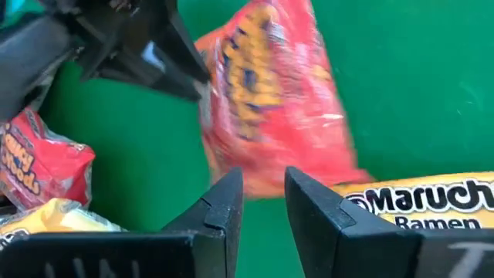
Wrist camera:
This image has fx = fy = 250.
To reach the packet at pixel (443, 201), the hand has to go right.
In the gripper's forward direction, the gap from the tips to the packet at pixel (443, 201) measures 0.024 m.
